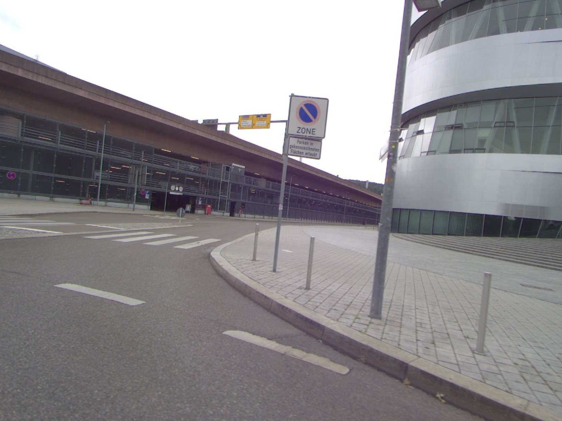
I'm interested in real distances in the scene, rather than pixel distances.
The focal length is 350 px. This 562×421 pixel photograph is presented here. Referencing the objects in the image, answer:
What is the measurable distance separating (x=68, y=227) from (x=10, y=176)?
71.3 feet

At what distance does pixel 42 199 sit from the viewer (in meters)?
32.5

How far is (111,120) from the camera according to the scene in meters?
42.6

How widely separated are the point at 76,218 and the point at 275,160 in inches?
1812

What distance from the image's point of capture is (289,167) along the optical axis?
230 feet

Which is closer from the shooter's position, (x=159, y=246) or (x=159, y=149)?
(x=159, y=246)

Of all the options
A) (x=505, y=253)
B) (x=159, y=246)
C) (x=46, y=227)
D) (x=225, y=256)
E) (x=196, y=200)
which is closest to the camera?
(x=225, y=256)

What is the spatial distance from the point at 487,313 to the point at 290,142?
4864mm

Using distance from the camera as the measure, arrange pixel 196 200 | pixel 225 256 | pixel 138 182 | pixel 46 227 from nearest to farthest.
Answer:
1. pixel 225 256
2. pixel 46 227
3. pixel 138 182
4. pixel 196 200

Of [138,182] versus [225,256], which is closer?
[225,256]

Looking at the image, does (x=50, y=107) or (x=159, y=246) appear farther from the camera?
(x=50, y=107)

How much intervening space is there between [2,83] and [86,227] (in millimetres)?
28288

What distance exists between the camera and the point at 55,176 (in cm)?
3323

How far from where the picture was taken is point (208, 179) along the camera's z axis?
52.1m

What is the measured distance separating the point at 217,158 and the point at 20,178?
29.3 m

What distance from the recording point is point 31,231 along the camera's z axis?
11761mm

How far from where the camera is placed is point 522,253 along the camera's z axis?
1001 inches

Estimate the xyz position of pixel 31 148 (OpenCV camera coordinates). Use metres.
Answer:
(-21.71, -5.18, 31.92)

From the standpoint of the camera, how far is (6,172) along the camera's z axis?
99.5 ft

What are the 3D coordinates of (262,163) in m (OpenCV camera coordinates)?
(-3.49, -8.65, 67.05)

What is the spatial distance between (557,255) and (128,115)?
144ft

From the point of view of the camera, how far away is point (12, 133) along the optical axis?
35.0 m

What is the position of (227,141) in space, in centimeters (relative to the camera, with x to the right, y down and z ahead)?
(-799, -993, 5278)
